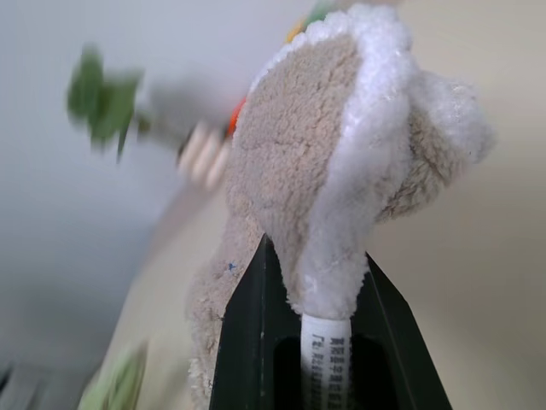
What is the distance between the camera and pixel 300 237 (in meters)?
0.06

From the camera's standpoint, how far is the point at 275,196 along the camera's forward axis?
0.214ft

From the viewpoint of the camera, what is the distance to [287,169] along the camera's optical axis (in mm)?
65

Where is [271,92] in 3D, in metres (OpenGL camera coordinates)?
(0.001, 0.028, -0.084)

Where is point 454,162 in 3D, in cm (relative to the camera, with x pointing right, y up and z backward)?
(3.8, 0.9, -6.9)

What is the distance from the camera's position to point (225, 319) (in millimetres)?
65

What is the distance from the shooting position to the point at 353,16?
75 mm

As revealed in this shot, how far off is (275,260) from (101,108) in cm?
53.6

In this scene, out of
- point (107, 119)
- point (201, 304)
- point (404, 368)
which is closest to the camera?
point (404, 368)

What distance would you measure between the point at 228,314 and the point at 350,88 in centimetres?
4.9

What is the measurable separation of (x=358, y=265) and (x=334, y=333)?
0.01 m

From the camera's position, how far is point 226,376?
0.186ft

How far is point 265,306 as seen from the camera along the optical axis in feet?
0.20

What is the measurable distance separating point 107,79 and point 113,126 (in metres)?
0.08

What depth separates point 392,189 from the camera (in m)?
0.06

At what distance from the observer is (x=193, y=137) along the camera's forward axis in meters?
0.58

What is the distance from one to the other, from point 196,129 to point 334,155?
1.841 feet

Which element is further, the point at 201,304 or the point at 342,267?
the point at 201,304

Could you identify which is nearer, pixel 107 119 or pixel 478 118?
pixel 478 118

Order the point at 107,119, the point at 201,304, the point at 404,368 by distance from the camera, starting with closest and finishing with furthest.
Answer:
the point at 404,368 → the point at 201,304 → the point at 107,119

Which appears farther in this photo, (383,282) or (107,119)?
(107,119)

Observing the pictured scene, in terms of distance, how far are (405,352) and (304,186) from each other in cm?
3.4

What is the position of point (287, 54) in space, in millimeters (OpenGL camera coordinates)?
(5, 41, -92)
